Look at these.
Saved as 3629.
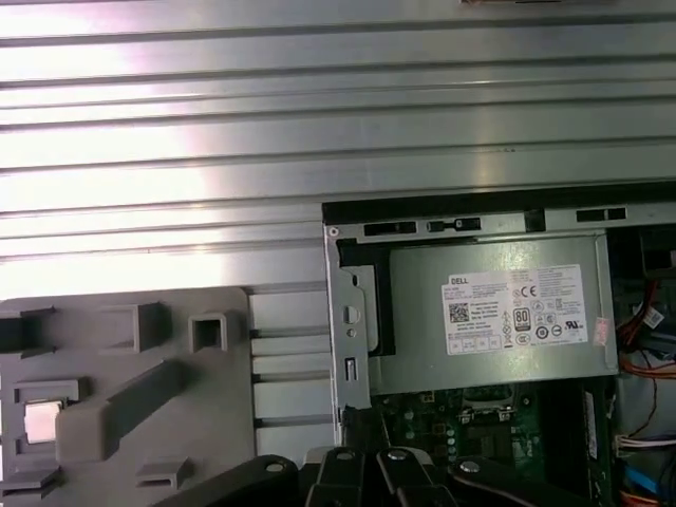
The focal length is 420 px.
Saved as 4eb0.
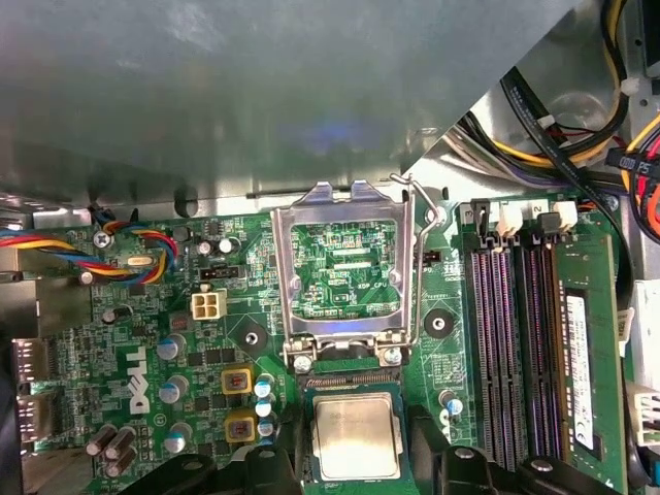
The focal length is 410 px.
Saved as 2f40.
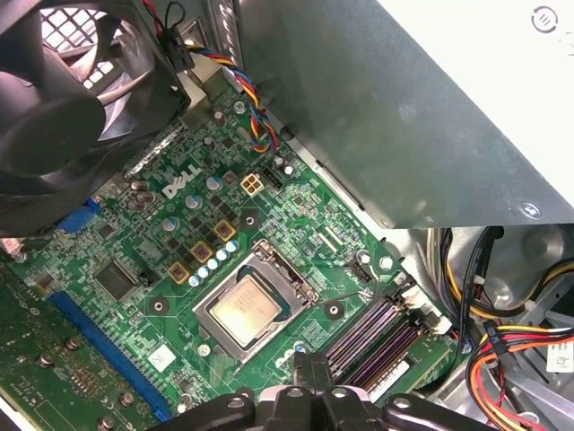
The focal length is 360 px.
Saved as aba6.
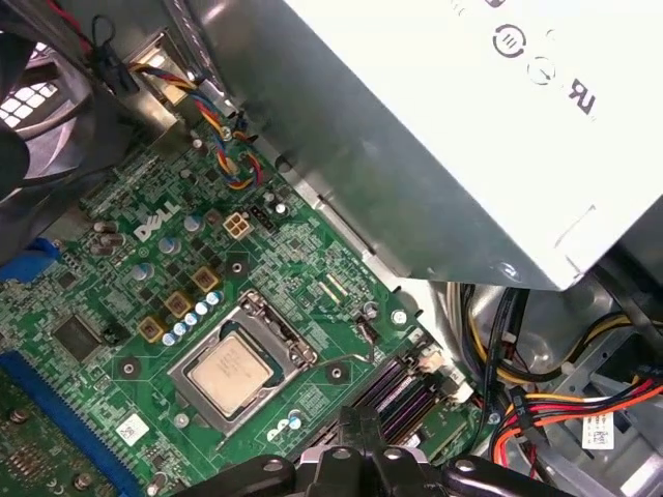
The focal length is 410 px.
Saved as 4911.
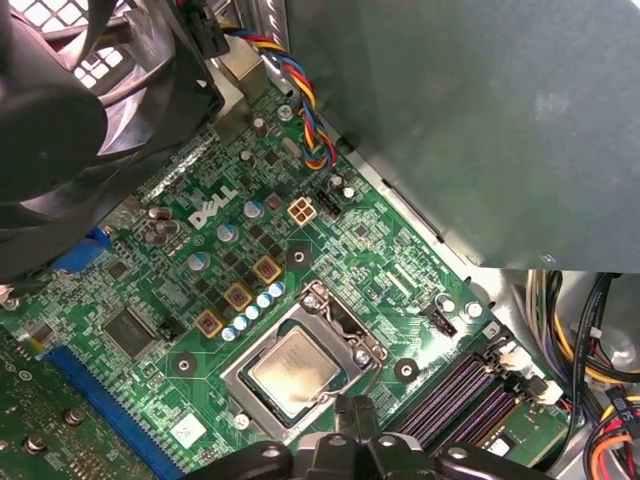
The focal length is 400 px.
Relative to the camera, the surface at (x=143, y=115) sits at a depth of 133 mm.
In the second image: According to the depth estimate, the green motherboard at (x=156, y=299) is 162 mm from the camera.
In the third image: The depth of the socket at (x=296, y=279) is 216 mm.
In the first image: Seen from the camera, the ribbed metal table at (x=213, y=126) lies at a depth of 381 mm.
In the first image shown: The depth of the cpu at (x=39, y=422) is 347 mm.
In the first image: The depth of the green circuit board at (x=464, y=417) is 357 mm.
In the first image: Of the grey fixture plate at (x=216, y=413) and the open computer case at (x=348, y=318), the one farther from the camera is the grey fixture plate.
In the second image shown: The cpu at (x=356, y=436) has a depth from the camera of 152 mm.
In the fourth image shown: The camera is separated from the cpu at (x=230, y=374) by 206 mm.
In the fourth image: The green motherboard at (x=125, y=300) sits 210 mm from the camera.
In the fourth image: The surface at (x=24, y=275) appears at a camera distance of 201 mm.
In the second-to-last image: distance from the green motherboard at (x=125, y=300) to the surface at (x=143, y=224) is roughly 41 mm
